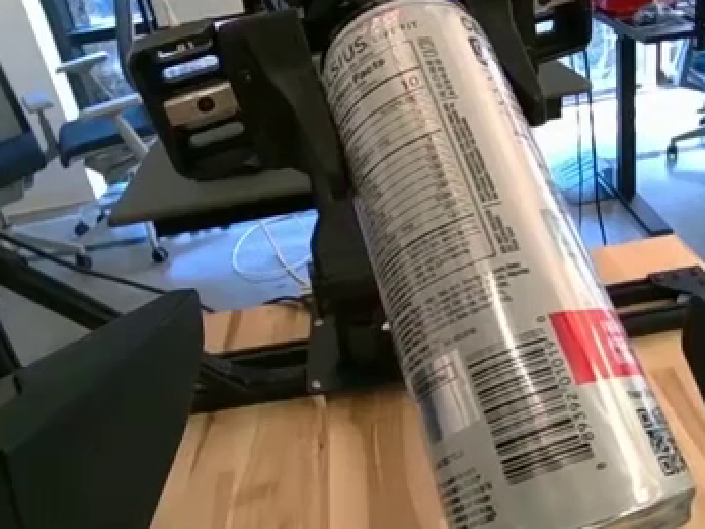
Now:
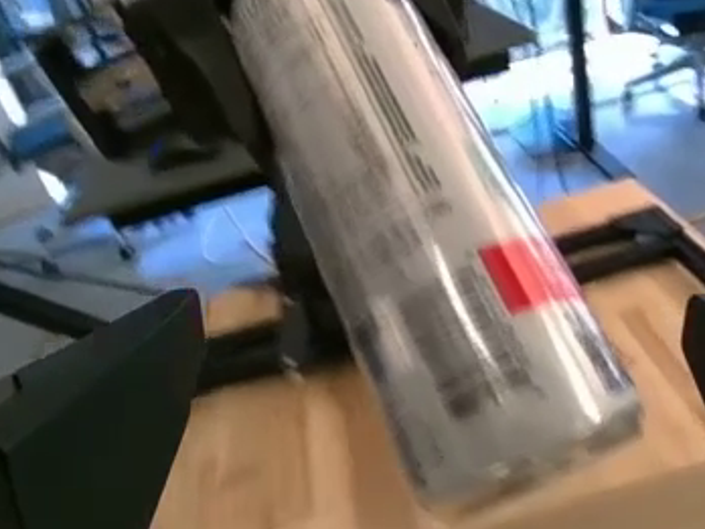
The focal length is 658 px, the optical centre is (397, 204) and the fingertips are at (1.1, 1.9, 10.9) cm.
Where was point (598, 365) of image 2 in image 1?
[655, 443]
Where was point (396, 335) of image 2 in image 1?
[457, 389]
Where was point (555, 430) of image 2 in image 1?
[607, 505]
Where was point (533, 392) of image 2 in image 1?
[590, 463]
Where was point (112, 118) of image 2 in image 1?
[187, 134]
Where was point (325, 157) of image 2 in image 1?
[403, 203]
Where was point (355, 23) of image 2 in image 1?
[448, 79]
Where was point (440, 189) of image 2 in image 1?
[517, 251]
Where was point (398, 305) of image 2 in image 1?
[462, 359]
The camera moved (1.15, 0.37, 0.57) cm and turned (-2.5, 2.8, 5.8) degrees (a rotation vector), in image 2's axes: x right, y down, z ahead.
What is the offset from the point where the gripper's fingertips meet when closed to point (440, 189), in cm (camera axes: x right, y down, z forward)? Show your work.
Same point in image 1: (517, 251)
Lens distortion: small
With the camera's turn undone = (517, 251) rotated by (2.5, -2.8, -5.8) degrees = (487, 211)
Disparity in x = 487 − 440 = 47 px
Pixels from centre = 487 − 397 = 90 px
Depth = (focal length × move right − pixels from centre × move ahead) ÷ disparity = (658 × 1.15 − 90 × 0.57) ÷ 47 = (756.7 − 51.3) ÷ 47 = 705.4 ÷ 47 = 15.0 cm
Right of the camera = (x − centre x) × depth ÷ focal length = (440 − 397) × 15.0 ÷ 658 = 1.0 cm
Down from the camera = (y − centre y) × depth ÷ focal length = (189 − 204) × 15.0 ÷ 658 = -0.3 cm
Offset = (right, down, depth) − fingertips = (1.0, -0.3, 15.0) − (1.1, 1.9, 10.9) = (-0.1, -2.2, 4.1) cm
Is that point where the fingertips would close? no
